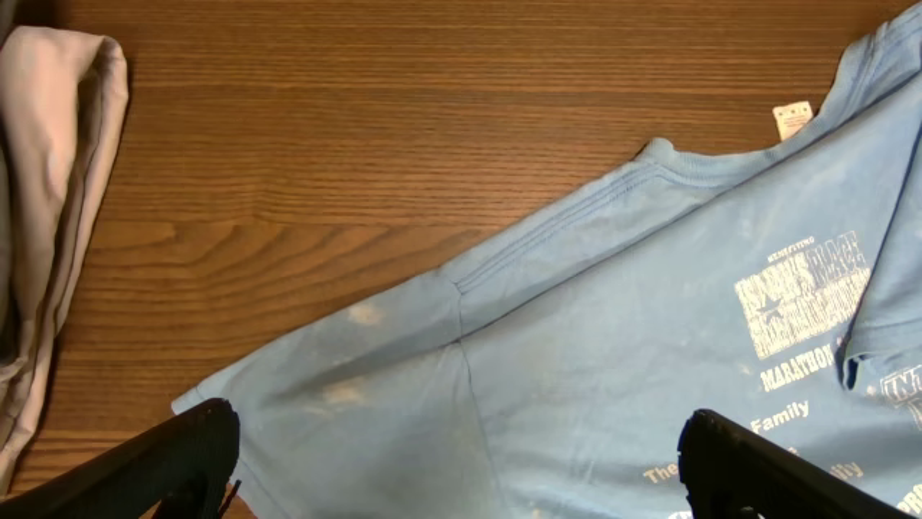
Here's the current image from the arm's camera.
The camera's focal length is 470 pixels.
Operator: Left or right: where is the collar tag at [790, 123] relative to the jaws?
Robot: The side of the gripper that the collar tag at [790, 123] is on is the right.
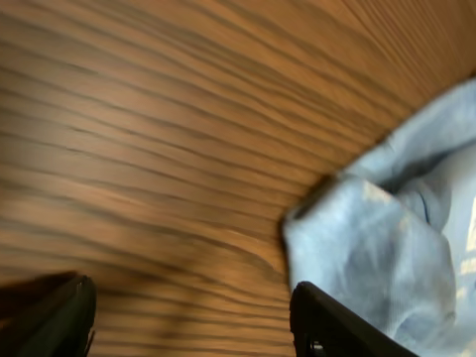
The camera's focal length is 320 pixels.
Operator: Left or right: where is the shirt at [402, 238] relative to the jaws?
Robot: The side of the gripper that the shirt at [402, 238] is on is the right.
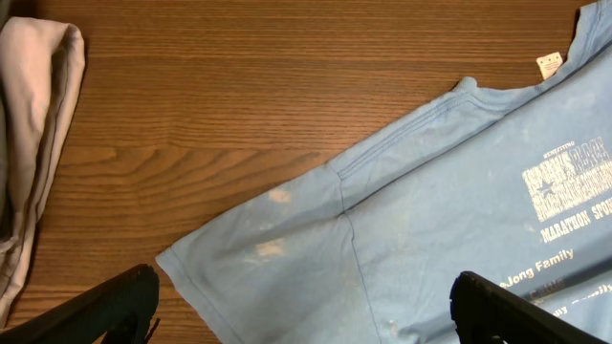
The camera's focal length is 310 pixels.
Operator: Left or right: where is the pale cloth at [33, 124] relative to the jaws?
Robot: The side of the gripper that the pale cloth at [33, 124] is on is the left.
